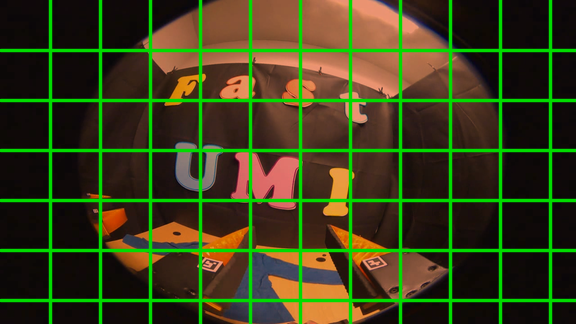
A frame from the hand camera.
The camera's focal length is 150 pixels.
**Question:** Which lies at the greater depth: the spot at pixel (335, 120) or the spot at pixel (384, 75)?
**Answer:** spot at pixel (384, 75)

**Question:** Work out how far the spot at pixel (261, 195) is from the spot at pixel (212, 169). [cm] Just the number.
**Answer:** 30.8

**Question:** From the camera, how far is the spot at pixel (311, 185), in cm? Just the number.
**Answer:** 74.4

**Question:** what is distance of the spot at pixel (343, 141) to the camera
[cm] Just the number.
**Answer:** 77.9

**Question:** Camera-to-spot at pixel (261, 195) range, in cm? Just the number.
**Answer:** 72.6

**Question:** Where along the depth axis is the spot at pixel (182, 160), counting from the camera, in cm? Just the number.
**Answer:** 67.0

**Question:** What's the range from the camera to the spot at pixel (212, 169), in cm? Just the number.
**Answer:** 70.8

